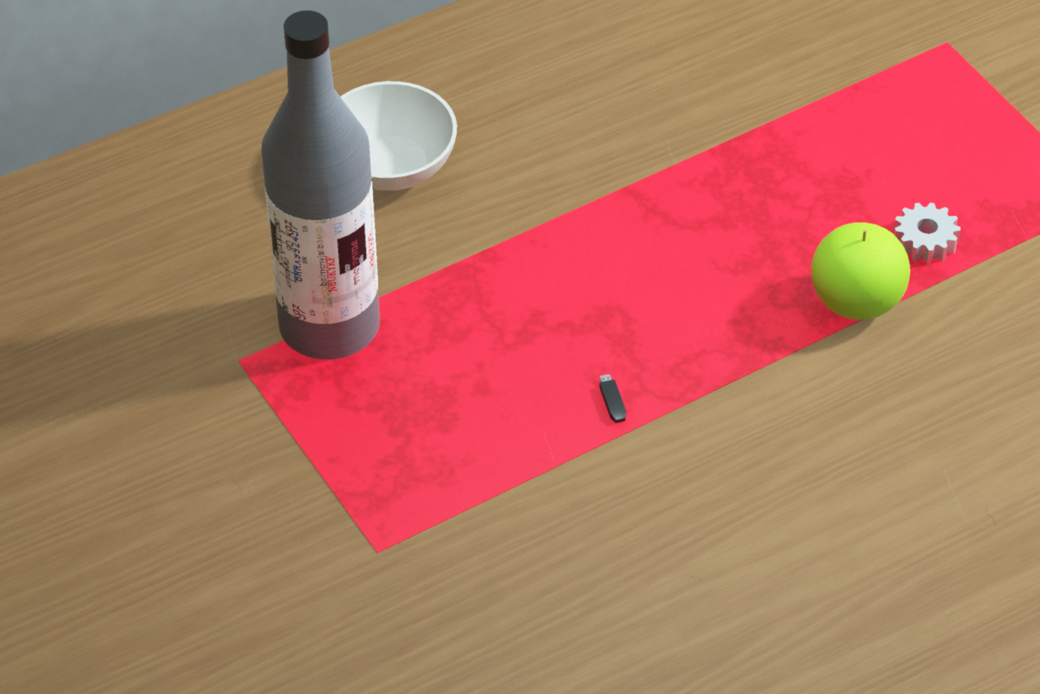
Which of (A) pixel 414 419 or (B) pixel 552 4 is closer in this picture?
(A) pixel 414 419

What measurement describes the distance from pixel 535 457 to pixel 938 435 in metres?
0.292

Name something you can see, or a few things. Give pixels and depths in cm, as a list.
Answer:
- bottle (319, 206): 215.5 cm
- plug (613, 399): 224.4 cm

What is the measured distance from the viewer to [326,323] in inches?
88.51

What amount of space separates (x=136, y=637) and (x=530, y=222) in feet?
1.563

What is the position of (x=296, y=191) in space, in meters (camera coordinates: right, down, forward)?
(-0.156, -0.109, 2.147)

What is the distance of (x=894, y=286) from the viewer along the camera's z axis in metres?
2.263

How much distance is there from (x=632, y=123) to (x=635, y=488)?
0.369 m

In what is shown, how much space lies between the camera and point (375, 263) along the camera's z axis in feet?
7.380

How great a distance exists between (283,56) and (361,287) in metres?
0.531

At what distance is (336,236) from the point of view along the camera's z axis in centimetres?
218.3

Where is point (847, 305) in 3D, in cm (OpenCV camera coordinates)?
(24.1, -3.0, 226.7)

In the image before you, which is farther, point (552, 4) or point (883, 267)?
point (552, 4)

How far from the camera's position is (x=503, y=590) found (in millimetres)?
2140

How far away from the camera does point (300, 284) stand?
2221mm

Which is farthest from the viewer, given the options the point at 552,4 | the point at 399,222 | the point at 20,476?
the point at 552,4

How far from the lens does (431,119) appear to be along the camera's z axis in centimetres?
241.6

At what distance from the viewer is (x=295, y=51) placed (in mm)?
2077
